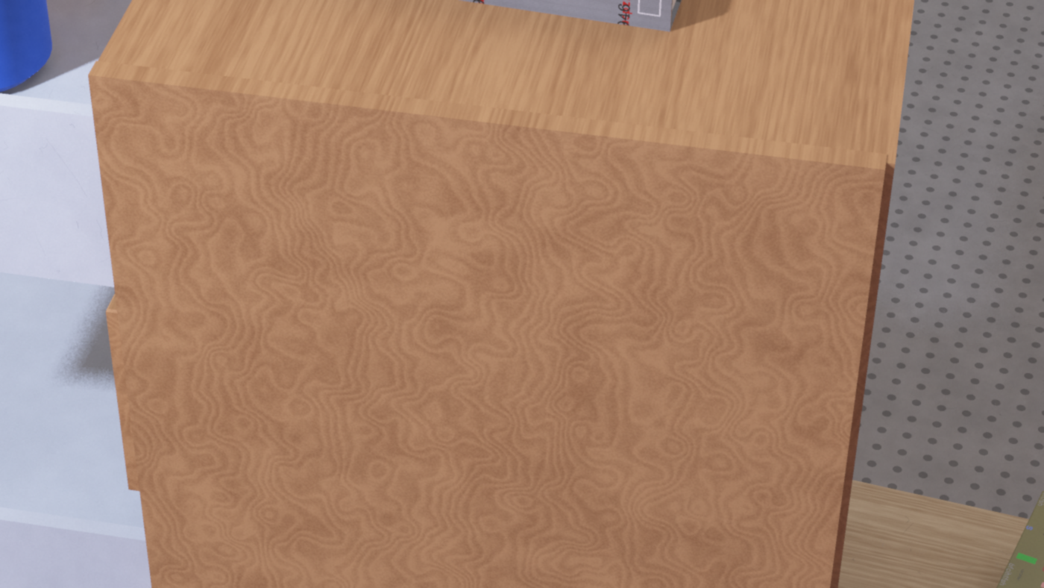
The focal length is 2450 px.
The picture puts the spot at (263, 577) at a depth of 113.5 cm.
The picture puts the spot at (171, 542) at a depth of 113.2 cm.
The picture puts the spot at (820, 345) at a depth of 98.5 cm.
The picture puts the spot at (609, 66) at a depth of 97.7 cm.
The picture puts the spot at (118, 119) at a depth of 97.9 cm.
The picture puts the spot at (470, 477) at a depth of 106.9 cm.
